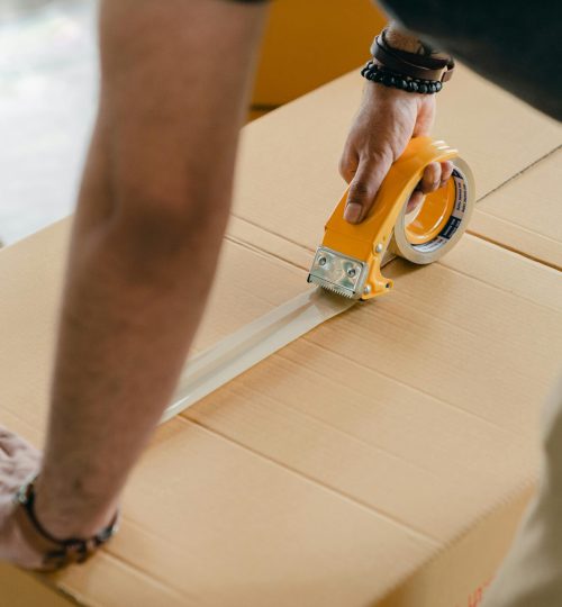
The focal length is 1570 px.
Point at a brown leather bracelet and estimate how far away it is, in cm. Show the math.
Location: (51, 543)
Endpoints: (15, 512), (91, 555)
Apparent span = sqrt((91 - 15)^2 + (555 - 512)^2) = 87 px
True span: about 6.3 cm
Depth = focal length * true span / apparent span = 1570 * 6.3 / 87 = 113.7 cm
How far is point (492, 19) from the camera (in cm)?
102.2
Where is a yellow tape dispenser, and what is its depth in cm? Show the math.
Location: (395, 225)
Endpoints: (323, 287), (467, 164)
Apparent span = sqrt((467 - 323)^2 + (287 - 164)^2) = 189 px
True span: about 17.0 cm
Depth = focal length * true span / apparent span = 1570 * 17.0 / 189 = 141.2 cm
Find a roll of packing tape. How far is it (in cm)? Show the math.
Location: (436, 219)
Endpoints: (404, 257), (472, 175)
Apparent span = sqrt((472 - 404)^2 + (257 - 175)^2) = 107 px
True span: about 10.2 cm
Depth = focal length * true span / apparent span = 1570 * 10.2 / 107 = 149.7 cm
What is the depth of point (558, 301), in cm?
144.1
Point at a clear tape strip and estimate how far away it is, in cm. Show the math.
Location: (253, 346)
Endpoints: (161, 418), (336, 295)
Apparent span = sqrt((336 - 161)^2 + (418 - 295)^2) = 214 px
True span: about 18.5 cm
Depth = focal length * true span / apparent span = 1570 * 18.5 / 214 = 135.7 cm
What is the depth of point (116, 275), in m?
1.005
